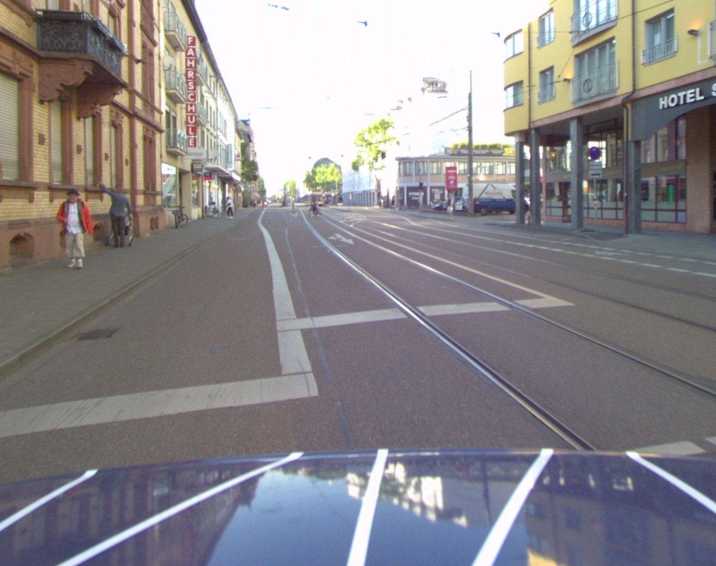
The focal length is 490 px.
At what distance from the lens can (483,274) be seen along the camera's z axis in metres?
10.3

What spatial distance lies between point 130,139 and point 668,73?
61.6ft

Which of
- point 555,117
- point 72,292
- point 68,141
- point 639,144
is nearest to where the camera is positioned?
point 72,292

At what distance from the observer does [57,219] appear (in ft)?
33.9

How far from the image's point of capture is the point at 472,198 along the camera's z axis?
36370mm

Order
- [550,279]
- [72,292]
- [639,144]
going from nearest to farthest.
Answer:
[72,292] → [550,279] → [639,144]

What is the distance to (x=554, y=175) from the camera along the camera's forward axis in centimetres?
2675

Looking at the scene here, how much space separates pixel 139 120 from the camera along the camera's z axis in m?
18.1

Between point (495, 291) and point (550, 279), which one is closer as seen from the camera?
point (495, 291)

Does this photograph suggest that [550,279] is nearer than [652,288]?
No

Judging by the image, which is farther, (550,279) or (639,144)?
(639,144)

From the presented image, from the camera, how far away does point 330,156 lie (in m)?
46.0

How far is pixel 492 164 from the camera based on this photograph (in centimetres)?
5962

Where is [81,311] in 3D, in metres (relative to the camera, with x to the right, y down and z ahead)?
(-4.09, 0.36, 7.63)

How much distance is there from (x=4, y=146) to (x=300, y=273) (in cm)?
644

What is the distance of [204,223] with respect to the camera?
99.6 feet

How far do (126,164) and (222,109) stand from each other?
34287 millimetres

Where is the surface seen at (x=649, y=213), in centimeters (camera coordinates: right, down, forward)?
(1257, -300, 1999)

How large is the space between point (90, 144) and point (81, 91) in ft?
6.91

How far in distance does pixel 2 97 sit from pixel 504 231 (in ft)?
64.7

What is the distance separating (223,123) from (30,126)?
4131cm

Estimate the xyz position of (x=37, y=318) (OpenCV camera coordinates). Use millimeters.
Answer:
(-4358, 426, 7057)

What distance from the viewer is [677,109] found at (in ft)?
48.0
